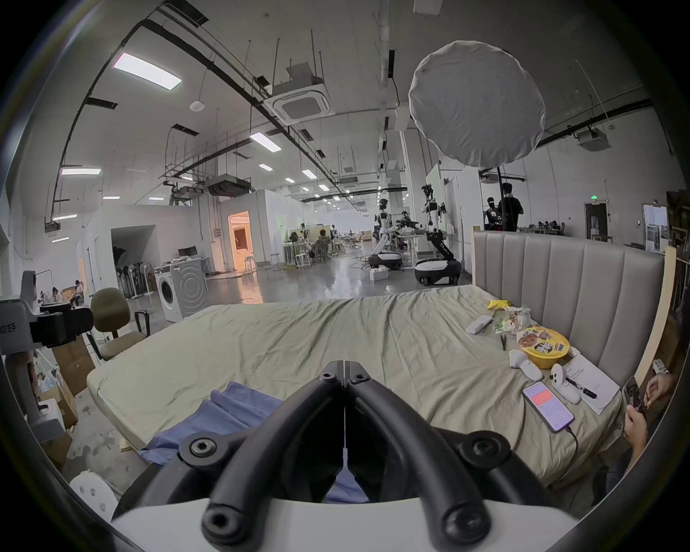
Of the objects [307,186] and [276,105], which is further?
[307,186]

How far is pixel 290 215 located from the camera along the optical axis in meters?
7.83

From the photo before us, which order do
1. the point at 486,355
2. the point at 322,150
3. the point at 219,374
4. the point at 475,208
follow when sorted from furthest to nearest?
the point at 322,150
the point at 475,208
the point at 219,374
the point at 486,355

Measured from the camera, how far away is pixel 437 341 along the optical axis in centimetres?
65.0

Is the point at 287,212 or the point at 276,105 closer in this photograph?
the point at 276,105

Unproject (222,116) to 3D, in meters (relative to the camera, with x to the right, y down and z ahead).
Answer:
(-3.697, -4.809, 4.147)

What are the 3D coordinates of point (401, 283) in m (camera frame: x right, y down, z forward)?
(0.926, 0.124, 3.273)

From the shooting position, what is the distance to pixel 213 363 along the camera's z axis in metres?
0.62

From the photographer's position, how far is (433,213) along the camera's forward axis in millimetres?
2634

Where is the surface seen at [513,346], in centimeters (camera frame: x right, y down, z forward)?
(55.8, 23.4, 50.0)

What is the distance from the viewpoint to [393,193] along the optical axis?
23.515ft

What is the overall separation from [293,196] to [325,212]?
1642mm

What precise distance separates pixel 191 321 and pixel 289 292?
258.0 centimetres

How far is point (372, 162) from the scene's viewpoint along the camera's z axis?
292.51 inches

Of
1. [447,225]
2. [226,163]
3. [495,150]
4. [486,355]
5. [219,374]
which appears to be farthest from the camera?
[226,163]

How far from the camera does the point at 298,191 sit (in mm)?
7717

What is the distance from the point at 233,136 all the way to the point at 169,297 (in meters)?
6.07

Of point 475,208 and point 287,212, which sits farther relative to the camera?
point 287,212

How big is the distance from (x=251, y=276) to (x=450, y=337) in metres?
6.07

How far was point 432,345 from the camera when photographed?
632 mm

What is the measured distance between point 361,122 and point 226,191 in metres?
5.52

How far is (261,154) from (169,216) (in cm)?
421.0

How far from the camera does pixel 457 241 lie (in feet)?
11.53
